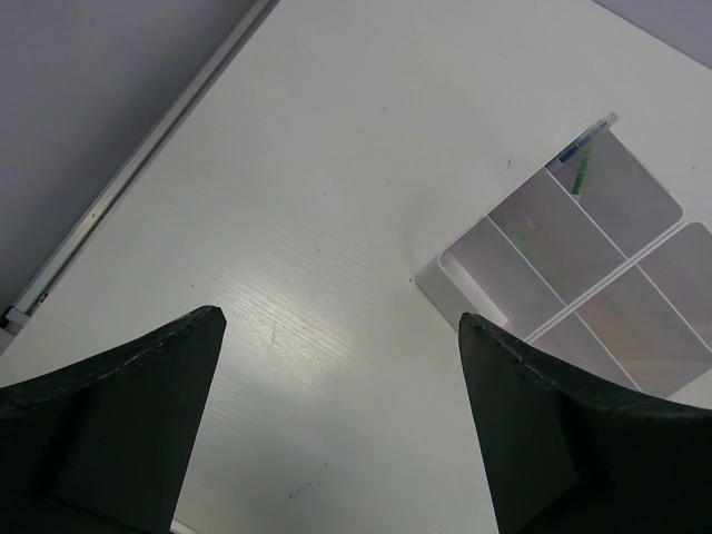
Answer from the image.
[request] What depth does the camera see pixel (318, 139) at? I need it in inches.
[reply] approximately 16.8in
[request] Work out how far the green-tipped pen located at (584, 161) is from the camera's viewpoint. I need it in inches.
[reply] approximately 13.2in
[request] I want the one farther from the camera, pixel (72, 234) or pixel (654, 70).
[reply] pixel (654, 70)
